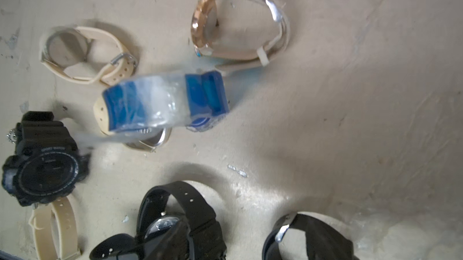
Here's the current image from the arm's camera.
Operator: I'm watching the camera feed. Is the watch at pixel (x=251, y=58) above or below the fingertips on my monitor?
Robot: Above.
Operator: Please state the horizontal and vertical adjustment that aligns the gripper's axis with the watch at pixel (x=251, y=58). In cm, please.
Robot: 0.2 cm to the right and 6.6 cm up.
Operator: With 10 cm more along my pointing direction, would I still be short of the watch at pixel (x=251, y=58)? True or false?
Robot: False.
